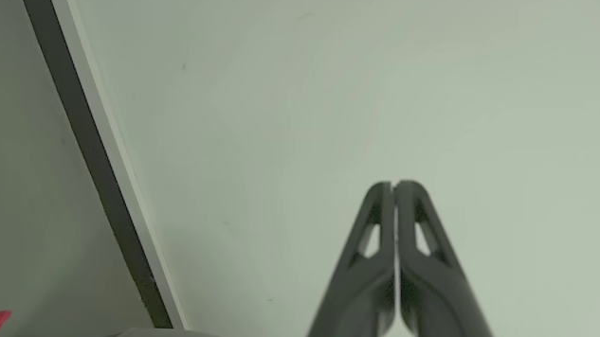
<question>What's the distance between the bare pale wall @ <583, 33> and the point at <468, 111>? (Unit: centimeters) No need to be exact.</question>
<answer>18 centimeters</answer>
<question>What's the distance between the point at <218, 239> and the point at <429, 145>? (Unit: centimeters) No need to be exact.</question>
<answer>41 centimeters</answer>
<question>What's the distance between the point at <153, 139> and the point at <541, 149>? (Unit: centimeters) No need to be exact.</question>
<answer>60 centimeters</answer>
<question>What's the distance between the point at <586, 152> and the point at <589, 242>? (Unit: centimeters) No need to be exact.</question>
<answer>19 centimeters</answer>
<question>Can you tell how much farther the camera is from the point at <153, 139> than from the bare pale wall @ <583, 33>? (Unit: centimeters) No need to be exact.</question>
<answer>23 centimeters</answer>
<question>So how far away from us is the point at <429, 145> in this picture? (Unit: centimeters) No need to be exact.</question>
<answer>68 centimeters</answer>
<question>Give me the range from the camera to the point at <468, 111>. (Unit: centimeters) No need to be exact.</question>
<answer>63 centimeters</answer>
